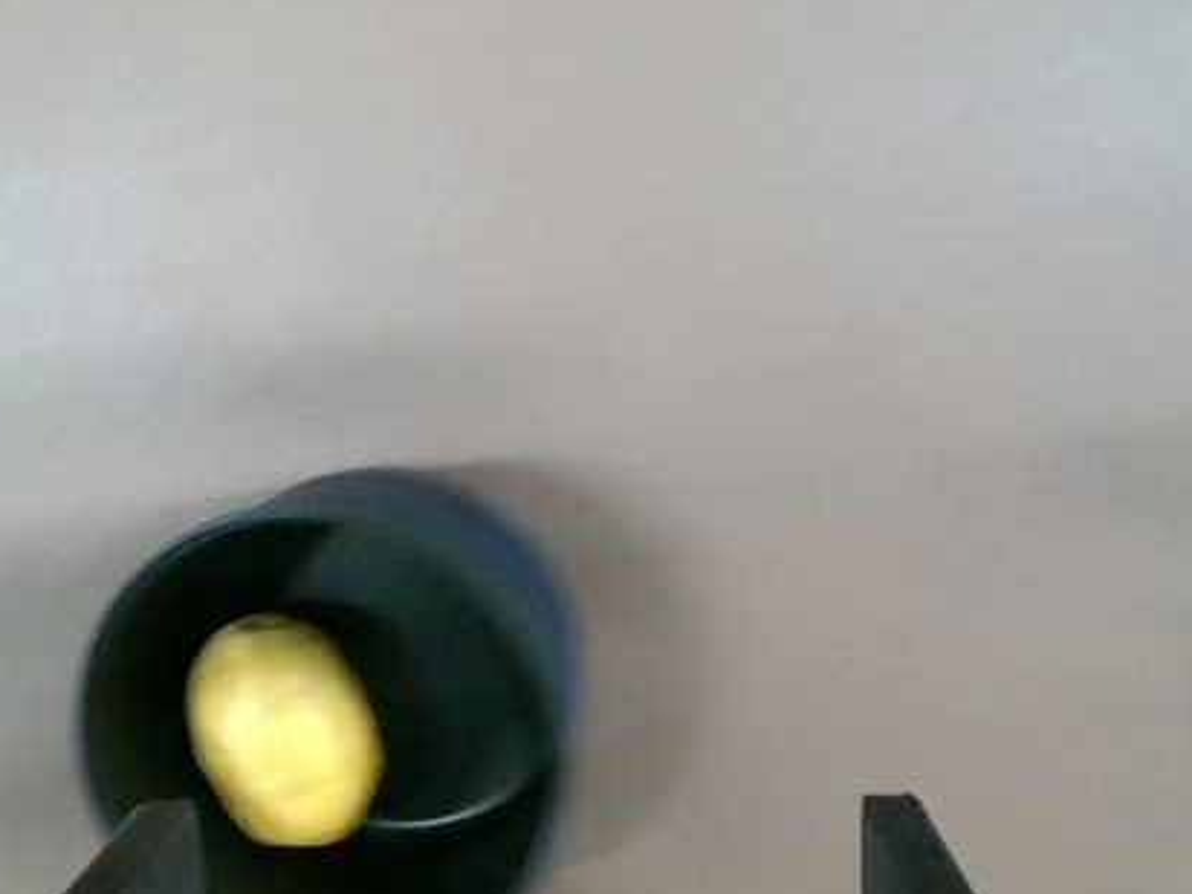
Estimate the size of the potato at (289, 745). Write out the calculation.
True span ~ 9.0 cm
Opposite edges: (230, 626), (338, 841)
Span in the image = sqrt((338 - 230)**2 + (841 - 626)**2) = 241 px
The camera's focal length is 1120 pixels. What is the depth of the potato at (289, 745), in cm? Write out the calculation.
Distance = focal length * true span / span in the image = 1120 * 9.0 / 241 = 41.8 cm
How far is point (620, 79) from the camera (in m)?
0.418
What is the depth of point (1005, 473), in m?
0.425
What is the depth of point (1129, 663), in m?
0.431
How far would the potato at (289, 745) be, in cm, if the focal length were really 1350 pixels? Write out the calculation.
Distance = focal length * true span / span in the image = 1350 * 9.0 / 241 = 50.4 cm
